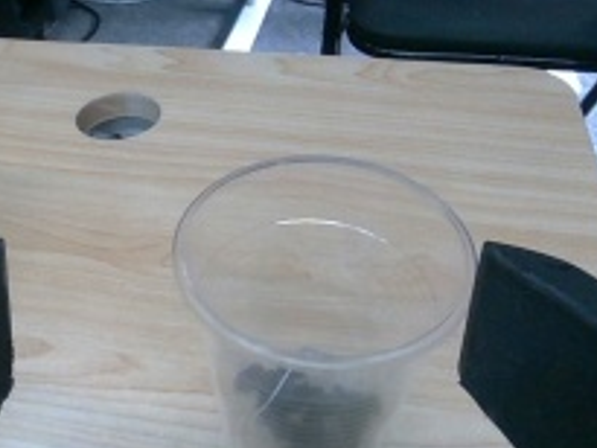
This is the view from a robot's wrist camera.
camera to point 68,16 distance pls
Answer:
Roughly 1815 millimeters.
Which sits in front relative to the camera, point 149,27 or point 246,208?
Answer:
I'd say point 246,208.
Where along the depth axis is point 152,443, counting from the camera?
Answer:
210 millimeters from the camera.
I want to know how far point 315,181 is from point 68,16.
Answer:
1874 millimeters or so.
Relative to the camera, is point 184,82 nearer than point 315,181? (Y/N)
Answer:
N
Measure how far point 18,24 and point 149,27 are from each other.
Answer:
roughly 377 millimeters
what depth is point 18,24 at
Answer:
Roughly 1525 millimeters from the viewpoint.
